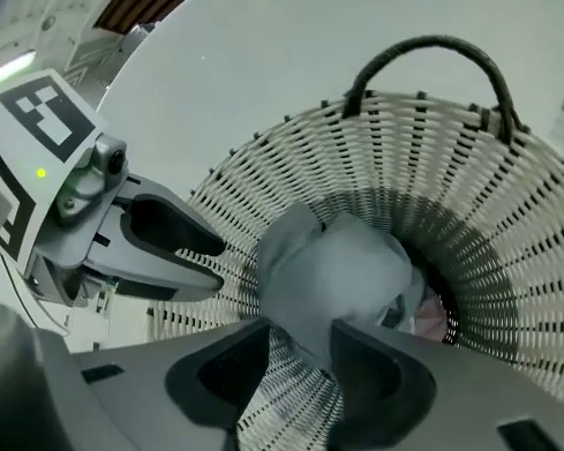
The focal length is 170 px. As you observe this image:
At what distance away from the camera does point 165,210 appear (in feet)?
0.491

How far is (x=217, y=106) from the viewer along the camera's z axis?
2.222ft

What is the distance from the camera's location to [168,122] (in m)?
0.702

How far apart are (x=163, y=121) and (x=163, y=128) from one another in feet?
0.110

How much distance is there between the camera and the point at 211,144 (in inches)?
31.46

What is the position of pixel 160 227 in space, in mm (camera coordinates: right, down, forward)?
(-117, 1, 153)

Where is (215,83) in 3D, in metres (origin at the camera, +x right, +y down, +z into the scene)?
(-0.288, -0.591, 0.604)

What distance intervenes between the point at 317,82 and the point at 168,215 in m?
0.763

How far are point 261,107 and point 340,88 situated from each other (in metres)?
0.344

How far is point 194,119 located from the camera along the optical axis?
2.325 ft

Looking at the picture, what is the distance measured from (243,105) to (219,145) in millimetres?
227

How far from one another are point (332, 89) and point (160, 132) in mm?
808

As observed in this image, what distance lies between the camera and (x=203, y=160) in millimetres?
834

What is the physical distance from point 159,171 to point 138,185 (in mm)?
709

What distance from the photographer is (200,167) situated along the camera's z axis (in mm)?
825

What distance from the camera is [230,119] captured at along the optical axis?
2.373 feet

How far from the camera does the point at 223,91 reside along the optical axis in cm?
63.1

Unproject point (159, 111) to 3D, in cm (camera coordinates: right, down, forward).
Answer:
(-57.8, -53.5, 65.8)
